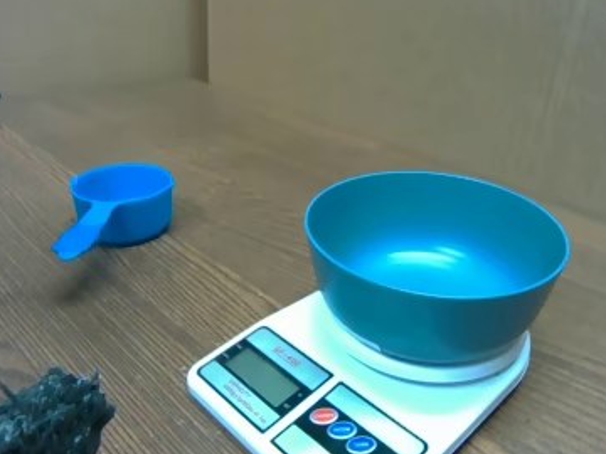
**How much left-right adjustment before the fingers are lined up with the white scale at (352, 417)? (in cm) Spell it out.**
Left one centimetre

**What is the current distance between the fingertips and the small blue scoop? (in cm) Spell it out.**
Forty-three centimetres

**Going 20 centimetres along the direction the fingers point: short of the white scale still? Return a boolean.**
False

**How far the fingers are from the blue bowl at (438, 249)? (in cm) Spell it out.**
Thirty-three centimetres

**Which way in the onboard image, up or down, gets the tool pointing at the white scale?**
Down

